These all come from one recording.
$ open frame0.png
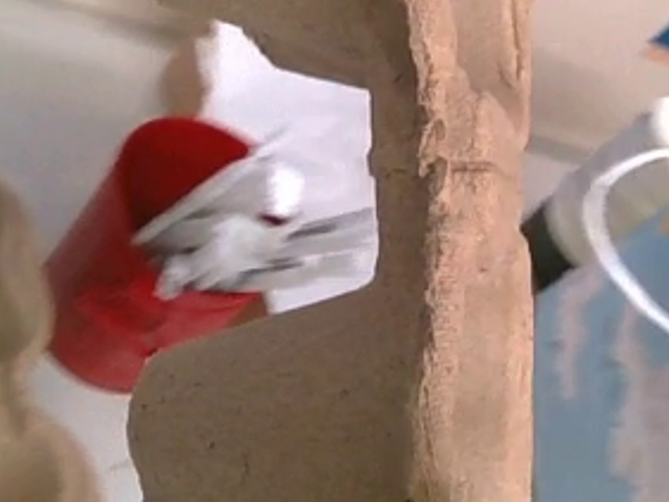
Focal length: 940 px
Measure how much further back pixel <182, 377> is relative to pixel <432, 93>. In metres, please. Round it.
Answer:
The gap is 0.03 meters.
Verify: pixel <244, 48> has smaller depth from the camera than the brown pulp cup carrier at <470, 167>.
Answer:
no
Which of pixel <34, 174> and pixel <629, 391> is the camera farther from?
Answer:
Pixel <34, 174> lies farther out.
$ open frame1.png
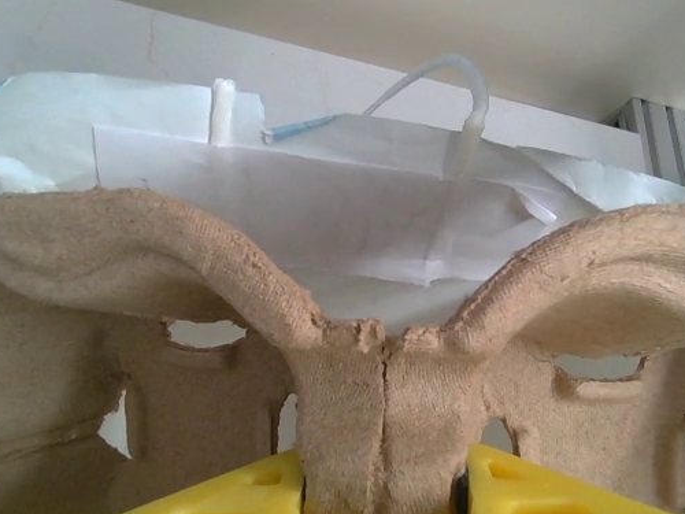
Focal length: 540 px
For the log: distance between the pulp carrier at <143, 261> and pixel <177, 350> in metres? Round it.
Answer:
Close to 0.03 meters.
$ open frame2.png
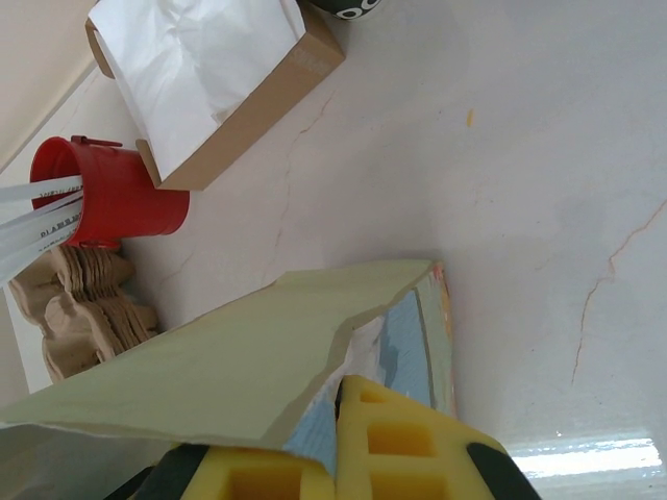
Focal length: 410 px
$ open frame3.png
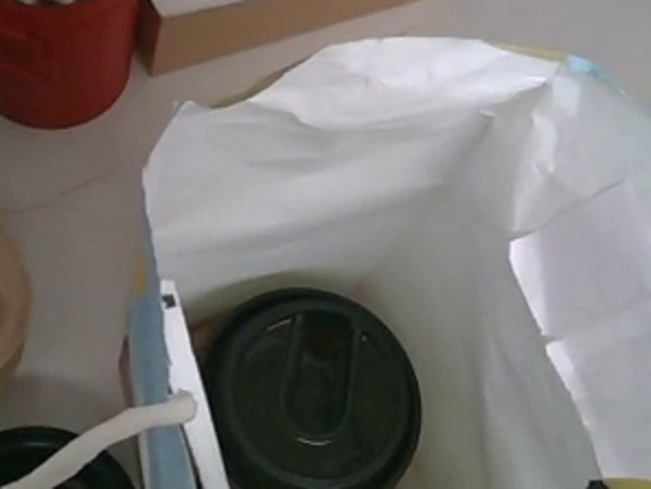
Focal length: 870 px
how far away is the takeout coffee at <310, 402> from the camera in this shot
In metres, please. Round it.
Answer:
Its depth is about 0.32 meters.
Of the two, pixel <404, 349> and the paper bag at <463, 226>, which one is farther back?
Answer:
That's pixel <404, 349>.
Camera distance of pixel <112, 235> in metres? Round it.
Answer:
0.45 meters from the camera.
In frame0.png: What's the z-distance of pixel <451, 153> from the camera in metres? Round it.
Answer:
It's 0.10 meters away.
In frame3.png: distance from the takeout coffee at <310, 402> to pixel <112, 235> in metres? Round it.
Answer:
I'd say 0.18 meters.
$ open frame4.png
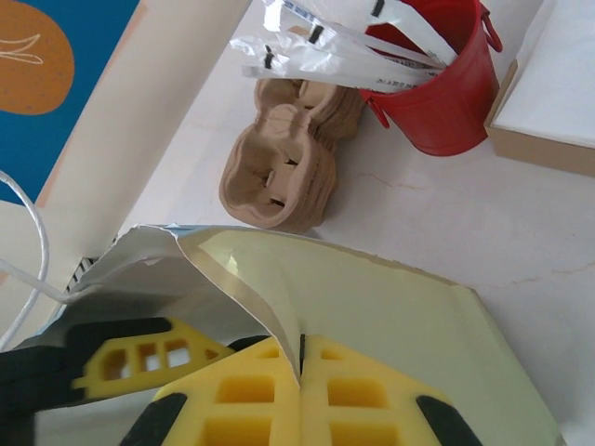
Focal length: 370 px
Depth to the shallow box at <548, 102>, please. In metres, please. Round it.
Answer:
It's roughly 0.26 meters from the lens.
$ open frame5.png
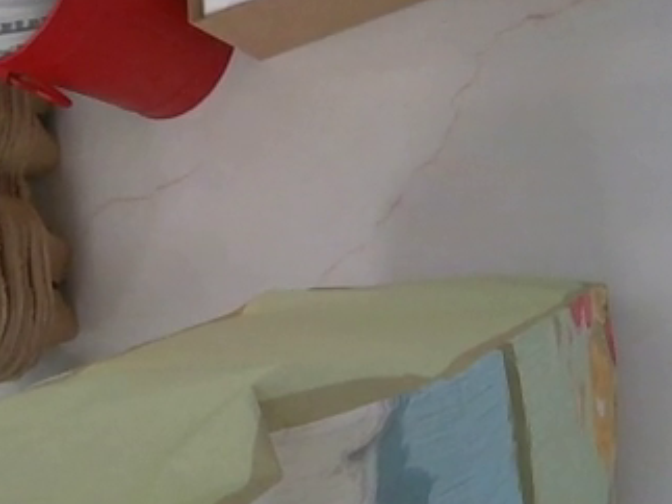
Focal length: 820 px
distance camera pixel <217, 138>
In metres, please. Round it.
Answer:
It's roughly 0.43 meters from the lens.
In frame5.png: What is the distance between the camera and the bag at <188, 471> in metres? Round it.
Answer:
The depth is 0.09 meters.
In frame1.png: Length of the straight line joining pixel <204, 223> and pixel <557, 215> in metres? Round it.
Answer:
That's roughly 0.20 meters.
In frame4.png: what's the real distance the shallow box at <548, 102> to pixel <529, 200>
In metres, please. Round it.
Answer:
~0.08 meters
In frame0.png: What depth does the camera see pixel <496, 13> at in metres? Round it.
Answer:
Maybe 0.11 meters.
